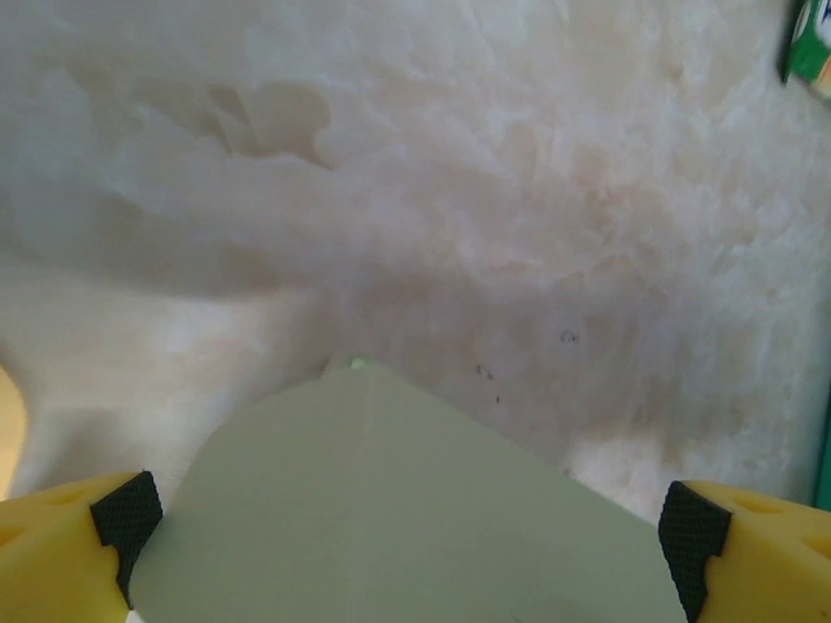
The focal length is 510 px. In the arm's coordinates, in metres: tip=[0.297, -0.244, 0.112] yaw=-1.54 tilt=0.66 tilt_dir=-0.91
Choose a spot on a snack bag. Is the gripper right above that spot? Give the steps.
Snack bag: pixel (809, 59)
Going straight down, the gripper lands at: (266, 398)
Offset right in the picture: about 0.324 m
Offset up in the picture: about 0.172 m
Picture right, in the arm's axes = (cos(yaw), sin(yaw)) = (cos(-1.54), sin(-1.54)) = (0.031, -1.000)
Picture up, in the arm's axes = (-sin(yaw), cos(yaw)) = (1.000, 0.031)
Move = offset right * picture right + offset up * picture up = 0.324 * (0.031, -1.000) + 0.172 * (1.000, 0.031) = (0.182, -0.319) m
New position = tip + move = (0.297, -0.244) + (0.182, -0.319) = (0.479, -0.563) m
Length of the move = sqrt(0.182^2 + (-0.319)^2) = 0.367 m
Lined up (within 0.02 m)? 0.367 >= 0.02, so no
